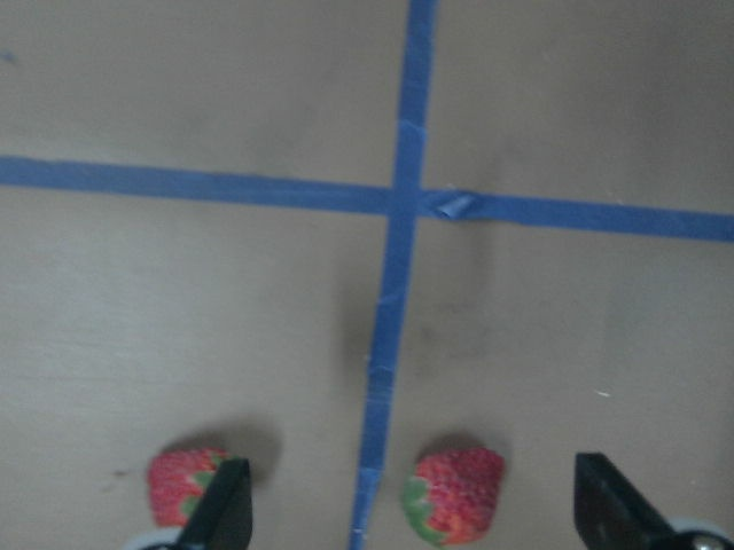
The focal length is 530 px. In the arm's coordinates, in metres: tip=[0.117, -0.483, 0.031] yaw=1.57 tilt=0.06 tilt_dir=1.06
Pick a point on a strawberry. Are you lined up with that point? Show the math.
Strawberry: pixel (452, 489)
Spot straight below the gripper: (396, 416)
Offset right in the image ~ 0.016 m
Offset up in the image ~ -0.015 m
Image right, in the arm's axes = (cos(yaw), sin(yaw)) = (cos(1.57), sin(1.57)) = (0.001, 1.000)
Image up, in the arm's axes = (-sin(yaw), cos(yaw)) = (-1.000, 0.001)
Move = offset right * image right + offset up * image up = 0.016 * (0.001, 1.000) + (-0.015) * (-1.000, 0.001) = (0.015, 0.016) m
Goal = tip + move = (0.117, -0.483) + (0.015, 0.016) = (0.132, -0.467) m
Distance to move = sqrt(0.015**2 + 0.016**2) = 0.022 m
Lined up (within 0.02 m)? 0.022 >= 0.02, so no
